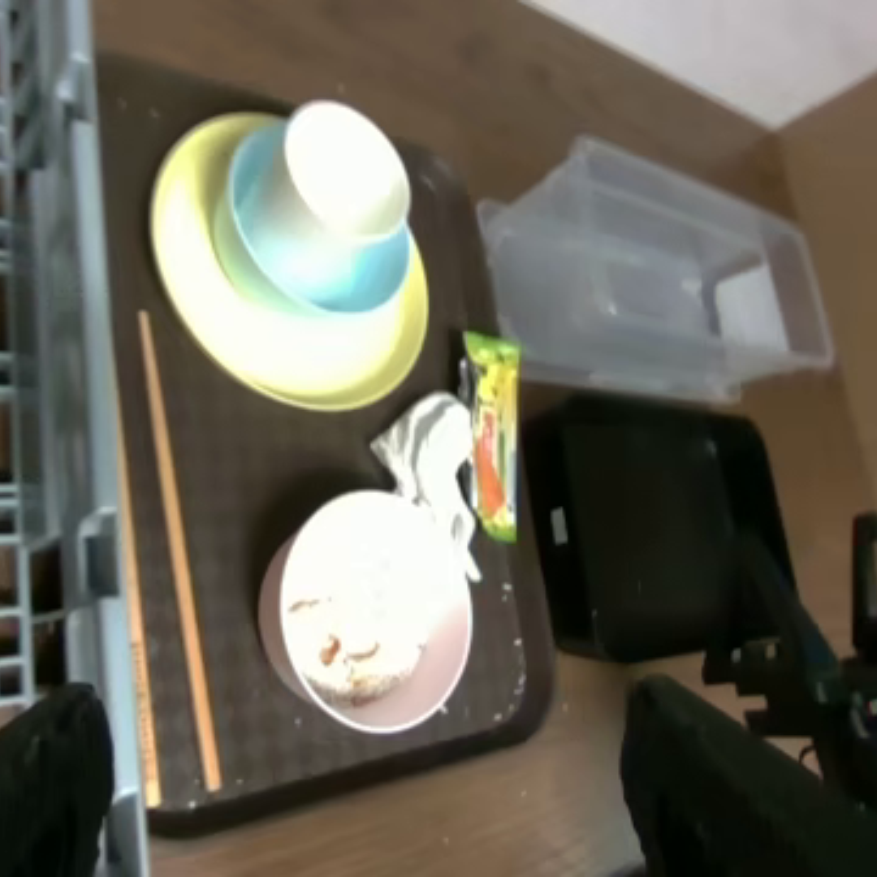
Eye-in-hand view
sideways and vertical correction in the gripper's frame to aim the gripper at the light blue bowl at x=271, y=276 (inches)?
Left by 1.8 in / down by 1.3 in.
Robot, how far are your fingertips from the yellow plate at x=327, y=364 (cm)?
38.2 cm.
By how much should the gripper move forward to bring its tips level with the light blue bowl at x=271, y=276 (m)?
0.339 m.
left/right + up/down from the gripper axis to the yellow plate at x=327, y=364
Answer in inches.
Left by 0.7 in / down by 3.7 in.
